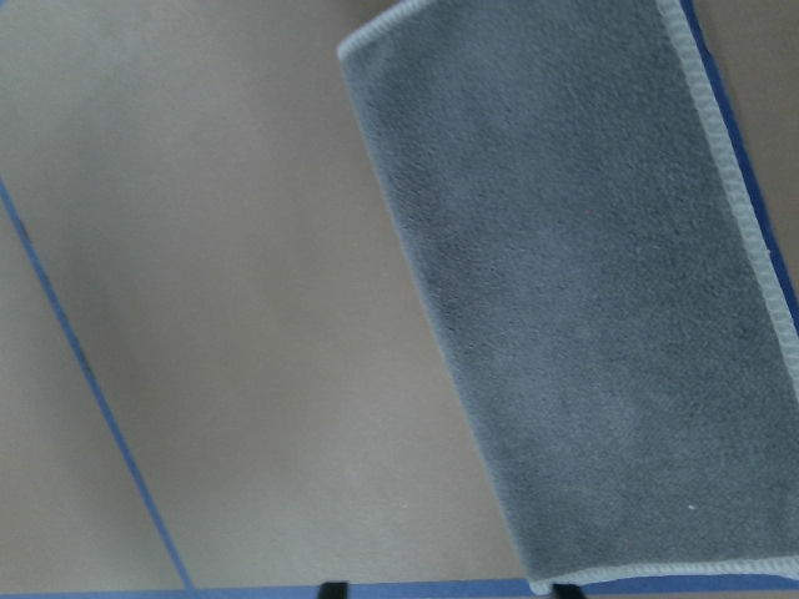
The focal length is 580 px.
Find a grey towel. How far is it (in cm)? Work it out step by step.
Position in the image: (558, 174)
Opposite edges: (441, 343), (759, 233)
Apparent size = sqrt((759 - 441)**2 + (343 - 233)**2) = 336 px
Actual size ~ 13.8 cm
Depth = focal length * actual size / apparent size = 580 * 13.8 / 336 = 23.8 cm
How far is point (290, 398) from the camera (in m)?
0.338
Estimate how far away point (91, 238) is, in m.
0.387
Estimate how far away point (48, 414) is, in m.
0.472
